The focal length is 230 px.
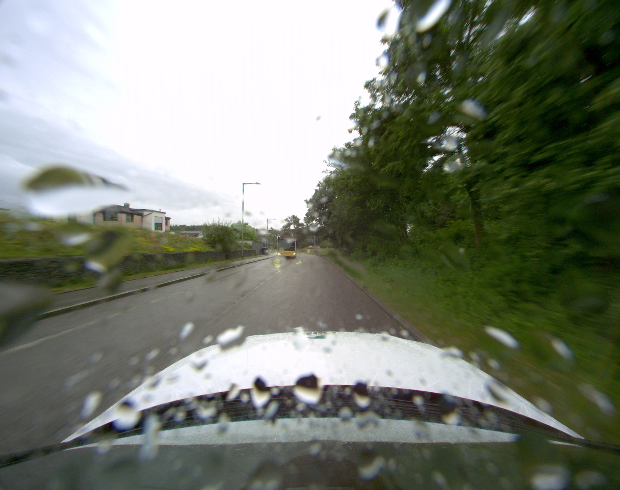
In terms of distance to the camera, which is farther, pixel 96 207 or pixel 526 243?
pixel 96 207

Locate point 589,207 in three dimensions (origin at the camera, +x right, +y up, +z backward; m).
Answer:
(3.53, 0.46, -2.98)

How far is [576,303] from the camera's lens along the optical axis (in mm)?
3227

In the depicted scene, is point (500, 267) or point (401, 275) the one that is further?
point (401, 275)

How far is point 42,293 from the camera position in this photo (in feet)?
21.6

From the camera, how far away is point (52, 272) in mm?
7301

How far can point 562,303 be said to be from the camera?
3.91m

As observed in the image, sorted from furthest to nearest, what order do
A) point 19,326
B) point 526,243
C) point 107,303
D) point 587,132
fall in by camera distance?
point 107,303 > point 19,326 > point 526,243 > point 587,132

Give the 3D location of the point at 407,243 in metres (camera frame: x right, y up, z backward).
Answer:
(5.66, -0.02, -14.10)

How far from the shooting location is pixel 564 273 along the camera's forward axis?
4.84m

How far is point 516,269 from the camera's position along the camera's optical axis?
4856mm

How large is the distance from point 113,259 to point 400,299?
11097mm

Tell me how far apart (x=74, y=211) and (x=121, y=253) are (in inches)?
1103

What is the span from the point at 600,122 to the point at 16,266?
38.0 ft

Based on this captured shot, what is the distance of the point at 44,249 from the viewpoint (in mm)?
7832

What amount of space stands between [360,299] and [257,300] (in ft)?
9.47

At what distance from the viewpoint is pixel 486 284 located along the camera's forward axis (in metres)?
5.35

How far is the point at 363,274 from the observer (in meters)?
10.3

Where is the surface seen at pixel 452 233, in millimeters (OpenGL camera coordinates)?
(6696, 491, -11216)

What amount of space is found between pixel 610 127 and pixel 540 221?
185cm

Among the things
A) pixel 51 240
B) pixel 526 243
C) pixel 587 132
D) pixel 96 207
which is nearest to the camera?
pixel 587 132

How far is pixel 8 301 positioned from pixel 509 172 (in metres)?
11.9

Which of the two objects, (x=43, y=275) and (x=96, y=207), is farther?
(x=96, y=207)
